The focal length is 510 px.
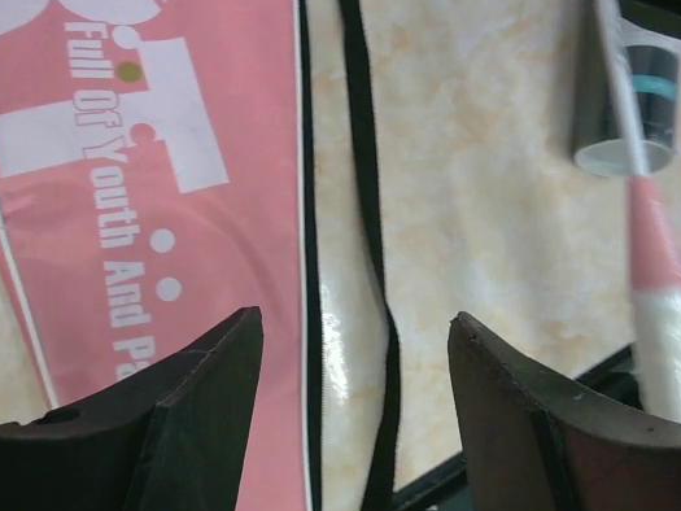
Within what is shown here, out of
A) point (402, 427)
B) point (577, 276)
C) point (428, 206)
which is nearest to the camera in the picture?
point (402, 427)

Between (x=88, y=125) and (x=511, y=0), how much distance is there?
0.33 metres

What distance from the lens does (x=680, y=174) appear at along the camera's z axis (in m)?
0.46

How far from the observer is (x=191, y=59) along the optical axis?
0.26 m

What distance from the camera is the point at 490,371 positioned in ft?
0.33

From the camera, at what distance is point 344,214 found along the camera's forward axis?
318 millimetres

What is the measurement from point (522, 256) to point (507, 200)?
0.04 meters

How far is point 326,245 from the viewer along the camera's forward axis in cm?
31.1

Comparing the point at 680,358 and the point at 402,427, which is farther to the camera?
the point at 402,427

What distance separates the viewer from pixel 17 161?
0.24 m

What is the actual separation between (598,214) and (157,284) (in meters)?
0.34

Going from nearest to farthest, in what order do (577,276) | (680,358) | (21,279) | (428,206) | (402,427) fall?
1. (680,358)
2. (21,279)
3. (402,427)
4. (428,206)
5. (577,276)

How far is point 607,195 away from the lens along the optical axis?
41.5 centimetres

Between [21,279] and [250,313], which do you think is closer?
[250,313]

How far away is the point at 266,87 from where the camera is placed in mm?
275

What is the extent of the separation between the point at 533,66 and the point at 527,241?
14.2cm

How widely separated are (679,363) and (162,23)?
28.2cm

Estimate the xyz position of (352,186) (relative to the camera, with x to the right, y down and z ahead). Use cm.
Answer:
(0.8, -4.4, 32.2)

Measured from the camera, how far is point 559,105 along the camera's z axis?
15.92 inches

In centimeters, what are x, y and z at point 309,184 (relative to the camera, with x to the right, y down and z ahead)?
(-1.7, -3.9, 28.1)

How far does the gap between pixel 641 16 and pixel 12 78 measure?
0.29 m

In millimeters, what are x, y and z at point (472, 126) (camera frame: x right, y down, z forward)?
(96, -94, 366)
